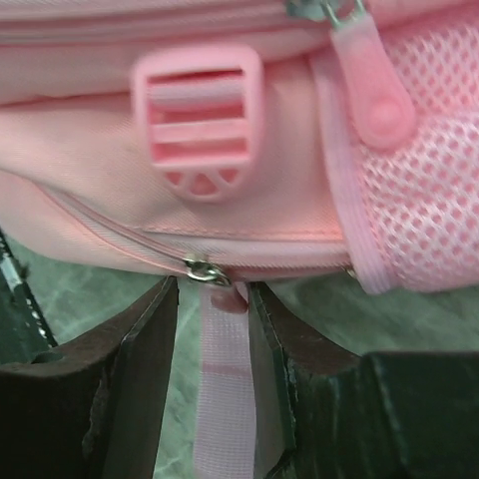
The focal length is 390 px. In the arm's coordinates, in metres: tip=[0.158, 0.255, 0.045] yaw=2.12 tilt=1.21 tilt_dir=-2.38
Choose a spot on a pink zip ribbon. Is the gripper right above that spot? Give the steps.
Pink zip ribbon: pixel (225, 398)
Going straight down, the gripper lands at: (212, 286)
Gap right in the picture ~ -0.013 m (measured parallel to the ground, though from here the point appears right of the landing spot)
Gap up in the picture ~ -0.044 m
Picture right, in the arm's axes = (cos(yaw), sin(yaw)) = (cos(2.12), sin(2.12)) = (-0.522, 0.853)
Picture up, in the arm's axes = (-sin(yaw), cos(yaw)) = (-0.853, -0.522)
Move = gap right * picture right + gap up * picture up = -0.013 * (-0.522, 0.853) + (-0.044) * (-0.853, -0.522) = (0.044, 0.012) m
Goal = tip + move = (0.158, 0.255) + (0.044, 0.012) = (0.202, 0.267) m
Distance to move = sqrt(0.044**2 + 0.012**2) = 0.046 m
Lined up (within 0.02 m)? 0.046 >= 0.02, so no
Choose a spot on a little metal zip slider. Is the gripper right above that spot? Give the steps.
Little metal zip slider: pixel (206, 271)
Going straight down, the gripper lands at: (212, 286)
Gap right in the picture ~ 0.012 m
Gap up in the picture ~ 0.000 m
Picture right, in the arm's axes = (cos(yaw), sin(yaw)) = (cos(2.12), sin(2.12)) = (-0.522, 0.853)
Picture up, in the arm's axes = (-sin(yaw), cos(yaw)) = (-0.853, -0.522)
Move = gap right * picture right + gap up * picture up = 0.012 * (-0.522, 0.853) + 0.000 * (-0.853, -0.522) = (-0.006, 0.010) m
Goal = tip + move = (0.158, 0.255) + (-0.006, 0.010) = (0.152, 0.265) m
Distance to move = sqrt((-0.006)**2 + 0.010**2) = 0.012 m
Lined up (within 0.02 m)? 0.012 < 0.02, so yes
